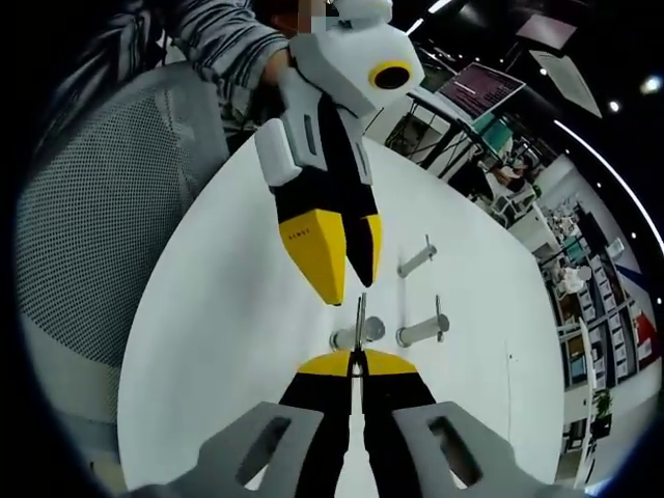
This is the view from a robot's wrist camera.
Q1. Is the surface at 405,236 nearer than 20 cm to the camera or not?
1) No
2) Yes
A1. 1

Q2. Is the surface at 479,395 farther from the camera than the surface at 258,87?
1) Yes
2) No
A2. 1

Q3. How far does the surface at 405,347 lie from the point of view of this shot?
1) 13 cm
2) 23 cm
A3. 2

Q4. please estimate depth for the surface at 342,118
1) 24 cm
2) 13 cm
3) 7 cm
A4. 2

Q5. Calculate the distance from the surface at 405,236 to the surface at 348,118.
1) 24 cm
2) 13 cm
A5. 1

Q6. Does the camera see the surface at 306,161 at a greater distance than the surface at 348,118?
1) Yes
2) No
A6. 2

Q7. Determine the distance from the surface at 258,87 to the surface at 479,395.
1) 13 cm
2) 45 cm
3) 83 cm
4) 24 cm
A7. 2

